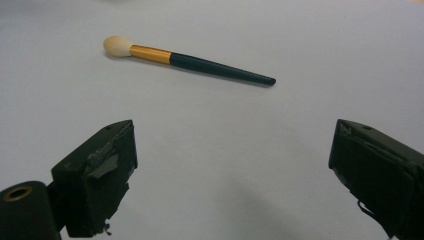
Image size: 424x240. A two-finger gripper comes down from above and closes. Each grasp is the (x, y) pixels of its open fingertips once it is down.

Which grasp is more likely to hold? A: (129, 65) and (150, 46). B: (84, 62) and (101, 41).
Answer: A

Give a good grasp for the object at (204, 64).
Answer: [[160, 80], [189, 48]]

